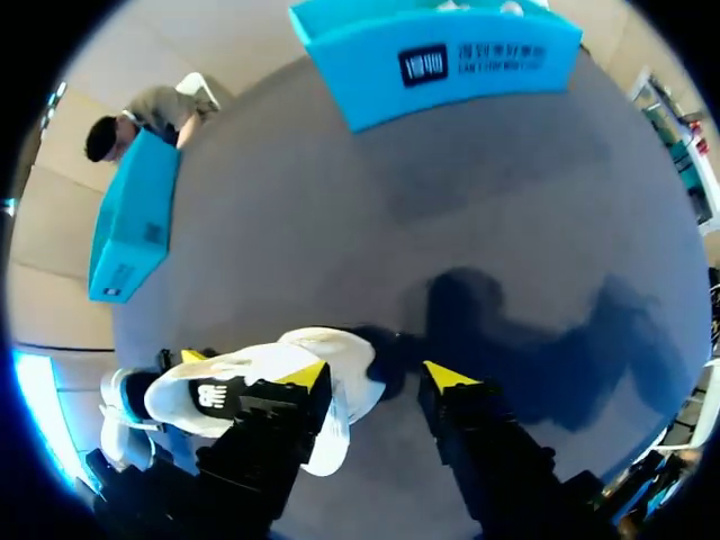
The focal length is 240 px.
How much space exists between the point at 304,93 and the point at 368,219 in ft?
0.918

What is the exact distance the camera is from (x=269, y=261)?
263 millimetres

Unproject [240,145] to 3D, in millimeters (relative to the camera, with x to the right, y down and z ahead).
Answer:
(-234, -226, 314)

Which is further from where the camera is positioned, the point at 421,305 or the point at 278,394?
the point at 421,305

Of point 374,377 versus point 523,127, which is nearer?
point 374,377

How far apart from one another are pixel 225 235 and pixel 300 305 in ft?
0.549

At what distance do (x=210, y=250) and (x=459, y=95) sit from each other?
16.15 inches

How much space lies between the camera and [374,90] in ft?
0.655

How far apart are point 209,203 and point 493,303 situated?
1.403 feet

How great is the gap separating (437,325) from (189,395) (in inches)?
12.82

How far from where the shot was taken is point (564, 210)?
0.195 metres

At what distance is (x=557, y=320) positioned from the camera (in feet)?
0.612

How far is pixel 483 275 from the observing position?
210 millimetres

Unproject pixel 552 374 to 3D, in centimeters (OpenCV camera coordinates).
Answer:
(18.4, 10.1, 18.0)

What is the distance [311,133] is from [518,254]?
30.1 cm

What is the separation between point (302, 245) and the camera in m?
0.255

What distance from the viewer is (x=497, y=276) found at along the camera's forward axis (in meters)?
0.207

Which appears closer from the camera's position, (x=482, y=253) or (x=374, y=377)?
(x=374, y=377)

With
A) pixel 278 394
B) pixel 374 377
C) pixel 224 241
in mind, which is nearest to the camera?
pixel 278 394

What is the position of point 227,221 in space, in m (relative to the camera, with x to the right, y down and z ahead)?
(-0.216, -0.081, 0.291)

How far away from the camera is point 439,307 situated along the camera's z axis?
0.216 m

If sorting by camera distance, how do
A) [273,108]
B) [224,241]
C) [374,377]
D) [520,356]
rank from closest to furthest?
[374,377], [520,356], [224,241], [273,108]

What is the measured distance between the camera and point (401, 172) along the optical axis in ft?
0.790
